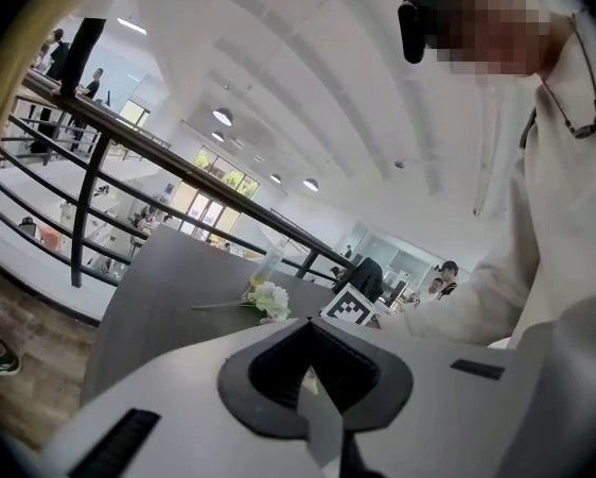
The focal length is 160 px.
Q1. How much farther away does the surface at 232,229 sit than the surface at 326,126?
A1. The surface at 232,229 is 338 cm farther back.

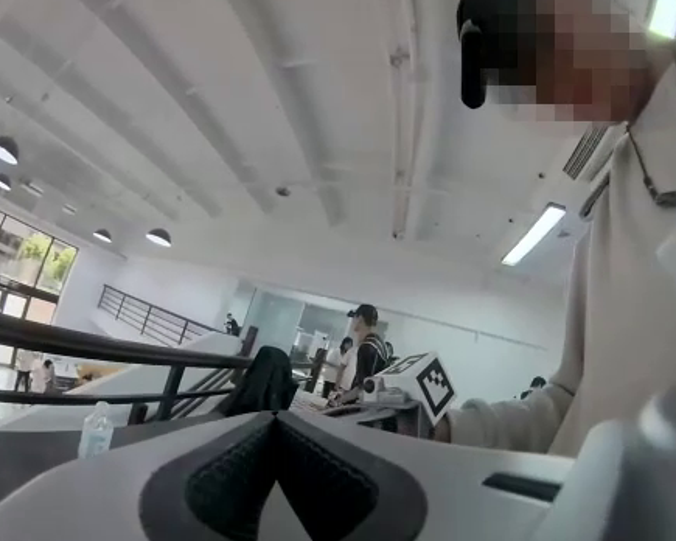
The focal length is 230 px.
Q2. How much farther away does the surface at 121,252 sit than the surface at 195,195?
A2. The surface at 121,252 is 84 cm farther back.

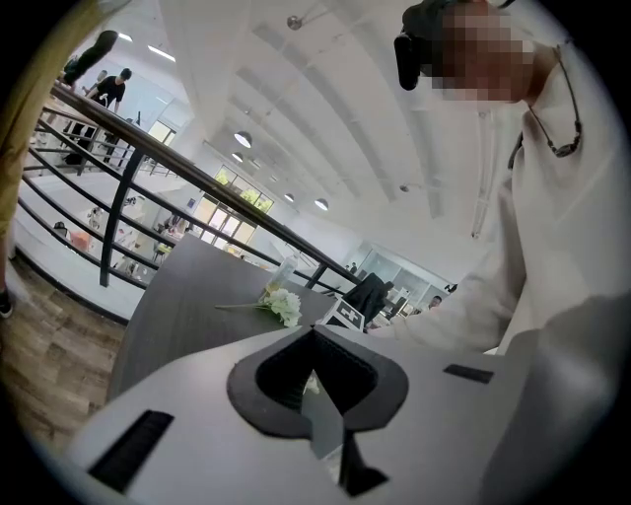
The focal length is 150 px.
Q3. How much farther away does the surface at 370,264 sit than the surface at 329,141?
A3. The surface at 370,264 is 172 cm farther back.

